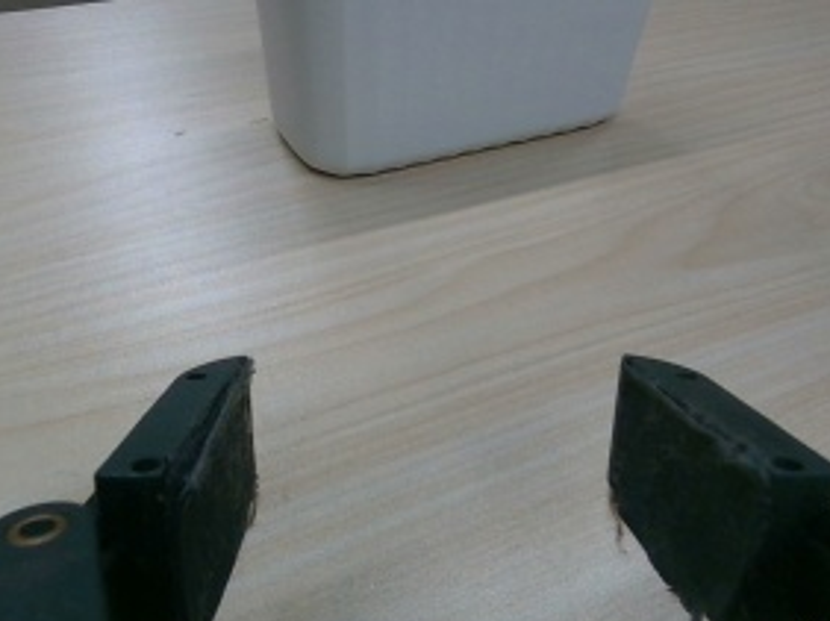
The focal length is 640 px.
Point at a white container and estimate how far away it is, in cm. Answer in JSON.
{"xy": [410, 80], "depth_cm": 21.3}
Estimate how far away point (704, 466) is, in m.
0.078
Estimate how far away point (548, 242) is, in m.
0.207
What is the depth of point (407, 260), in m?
0.199
